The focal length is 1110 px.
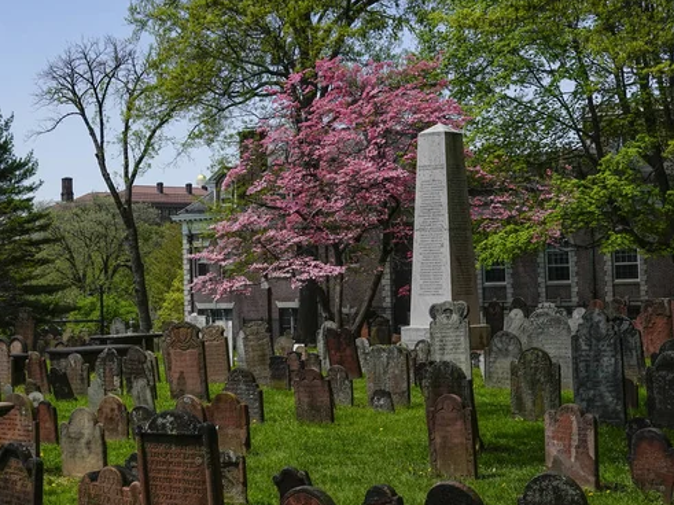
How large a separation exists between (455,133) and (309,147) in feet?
32.1

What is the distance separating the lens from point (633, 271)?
4367cm

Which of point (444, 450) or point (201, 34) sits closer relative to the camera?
point (444, 450)

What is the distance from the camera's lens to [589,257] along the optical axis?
145 feet

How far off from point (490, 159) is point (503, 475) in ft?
66.4

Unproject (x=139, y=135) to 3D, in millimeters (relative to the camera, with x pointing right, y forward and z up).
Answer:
(-6504, 36578, 3862)

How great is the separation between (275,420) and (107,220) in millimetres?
48167

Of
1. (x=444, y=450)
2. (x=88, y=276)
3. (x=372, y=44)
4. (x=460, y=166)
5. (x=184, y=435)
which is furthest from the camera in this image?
(x=88, y=276)

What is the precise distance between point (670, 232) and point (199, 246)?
2254 cm

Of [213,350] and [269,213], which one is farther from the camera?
[269,213]

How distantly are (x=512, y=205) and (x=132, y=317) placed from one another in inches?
957

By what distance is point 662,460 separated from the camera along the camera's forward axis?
979 centimetres

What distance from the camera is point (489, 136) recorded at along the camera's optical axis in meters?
31.5

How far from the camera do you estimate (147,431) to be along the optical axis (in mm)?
8103

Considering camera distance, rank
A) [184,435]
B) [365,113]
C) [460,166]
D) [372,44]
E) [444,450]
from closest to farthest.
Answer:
[184,435]
[444,450]
[460,166]
[365,113]
[372,44]

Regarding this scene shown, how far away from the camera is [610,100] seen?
3148cm

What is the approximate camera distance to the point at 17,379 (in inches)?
832

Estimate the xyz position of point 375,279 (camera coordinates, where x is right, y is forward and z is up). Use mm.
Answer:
(958, 27795, -667)

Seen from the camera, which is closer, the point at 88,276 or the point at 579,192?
the point at 579,192

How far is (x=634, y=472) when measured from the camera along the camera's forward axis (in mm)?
10042

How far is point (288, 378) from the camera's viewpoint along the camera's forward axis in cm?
1859

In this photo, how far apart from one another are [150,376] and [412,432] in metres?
5.46

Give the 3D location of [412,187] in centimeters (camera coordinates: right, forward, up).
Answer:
(189, 2791, 163)
